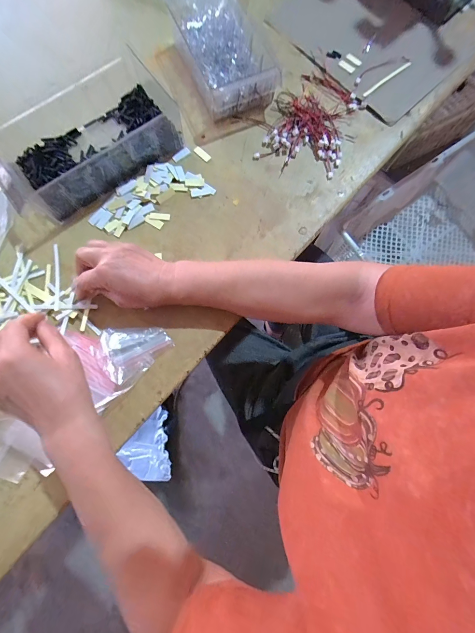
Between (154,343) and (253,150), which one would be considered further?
(253,150)

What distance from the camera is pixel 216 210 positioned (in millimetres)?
400

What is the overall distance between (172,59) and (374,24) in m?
0.35

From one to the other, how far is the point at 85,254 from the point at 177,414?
2.683 ft

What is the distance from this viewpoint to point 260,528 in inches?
37.83

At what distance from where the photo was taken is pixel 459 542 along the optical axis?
0.494 feet

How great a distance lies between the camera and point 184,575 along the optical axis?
0.876ft

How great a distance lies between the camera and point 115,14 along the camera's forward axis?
46.2cm

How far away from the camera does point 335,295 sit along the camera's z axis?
32.6cm

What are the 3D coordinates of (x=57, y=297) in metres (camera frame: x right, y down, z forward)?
(-0.233, -0.024, 0.364)

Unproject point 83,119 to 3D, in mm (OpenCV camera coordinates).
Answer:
(-231, -294, 421)

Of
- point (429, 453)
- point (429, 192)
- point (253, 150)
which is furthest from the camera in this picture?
point (429, 192)

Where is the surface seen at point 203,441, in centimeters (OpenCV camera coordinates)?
(-12.4, 45.5, 102.6)

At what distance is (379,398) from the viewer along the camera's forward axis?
0.840 ft

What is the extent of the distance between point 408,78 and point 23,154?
58.6cm

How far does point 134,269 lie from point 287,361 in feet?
1.05

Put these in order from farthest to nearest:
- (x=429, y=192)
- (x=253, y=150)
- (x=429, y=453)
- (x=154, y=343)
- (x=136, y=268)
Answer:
(x=429, y=192), (x=253, y=150), (x=154, y=343), (x=136, y=268), (x=429, y=453)

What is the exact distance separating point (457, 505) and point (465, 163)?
37.77 inches

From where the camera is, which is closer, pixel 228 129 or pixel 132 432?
pixel 132 432

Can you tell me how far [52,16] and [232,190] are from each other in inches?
17.13

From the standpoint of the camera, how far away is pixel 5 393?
0.836 ft

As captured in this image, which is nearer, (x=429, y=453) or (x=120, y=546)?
(x=429, y=453)

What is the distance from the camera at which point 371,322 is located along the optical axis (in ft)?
1.06
